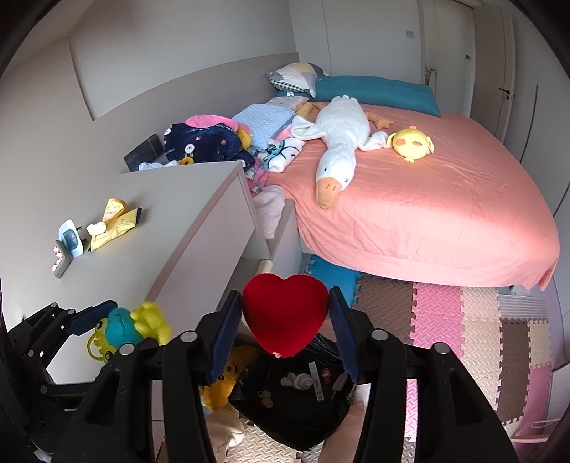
**Question:** Placing cropped thumbnails of the yellow chick plush at 410,143 and the red plush heart side by side in their original left-to-right order, which would be at the left end, the yellow chick plush at 410,143 or the red plush heart?
**Answer:** The red plush heart.

**Question:** A scanner reads this picture one horizontal line at a time, beginning with the top line. Which of the red plush heart or the white goose plush at 341,123 does it reach first?
**Answer:** The white goose plush.

**Question:** In this frame rotated by 180 degrees, is the yellow chick plush at 410,143 to the right or left of the red plush heart?
**Answer:** Left.

**Question:** If you read the image row by row starting at the top edge, which of the red plush heart or the yellow chick plush at 410,143 comes up first?
**Answer:** The yellow chick plush.

**Question:** On a crowded shelf, which would be easier to squeeze into a gap, the yellow chick plush at 410,143 or the red plush heart?
**Answer:** The red plush heart.

**Question:** Would recording the width of the red plush heart in place of the width of the yellow chick plush at 410,143 underestimate or overestimate the true width of the yellow chick plush at 410,143?
**Answer:** Underestimate.

